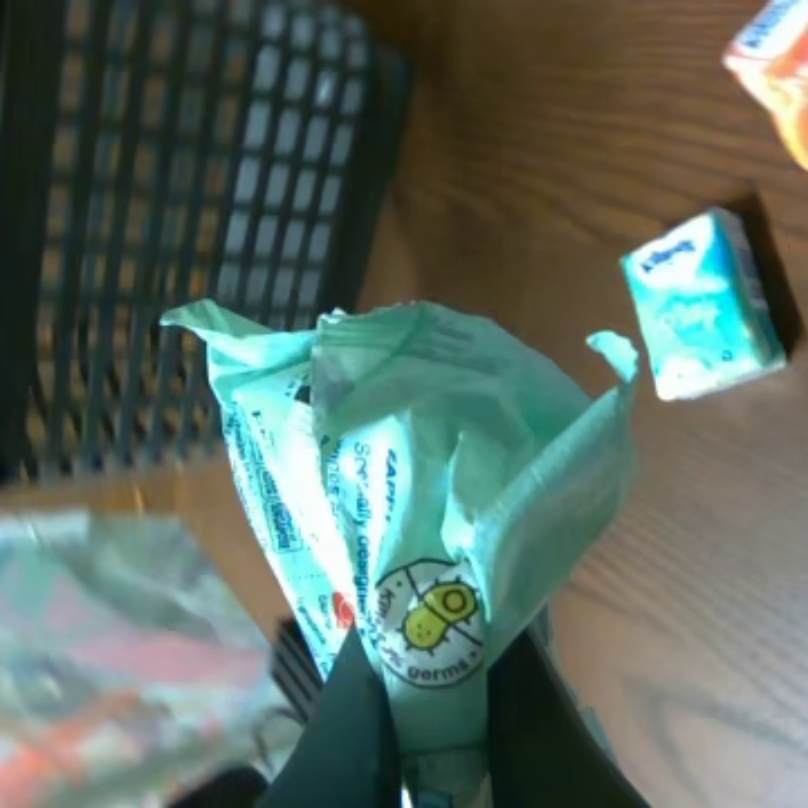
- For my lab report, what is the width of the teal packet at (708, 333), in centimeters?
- 5.3cm
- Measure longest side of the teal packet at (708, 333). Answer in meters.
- 0.075m
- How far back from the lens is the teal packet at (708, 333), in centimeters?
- 31.6cm
